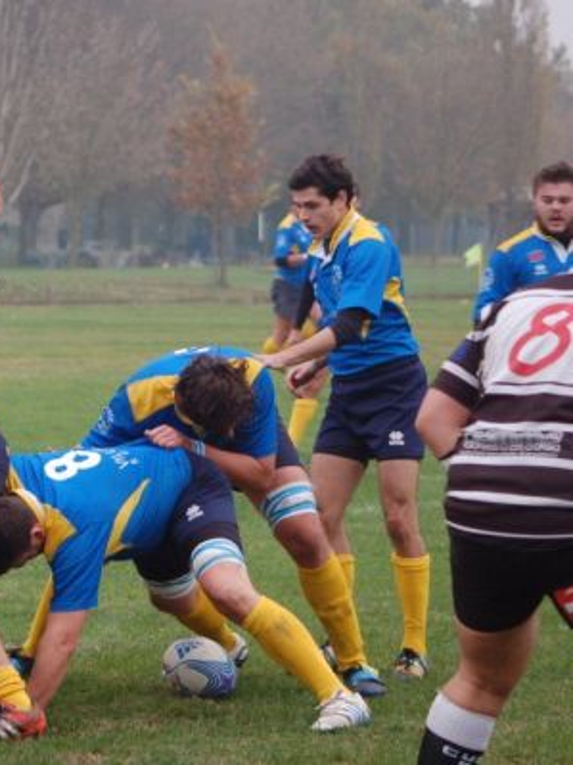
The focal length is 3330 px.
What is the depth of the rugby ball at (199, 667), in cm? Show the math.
Opposite edges: (162, 667), (237, 667)
Real size: about 30.8 cm
Size in the image = 237 - 162 = 75 px
Distance from the camera = focal length * real size / size in the image = 3330 * 30.8 / 75 = 1367.5 cm
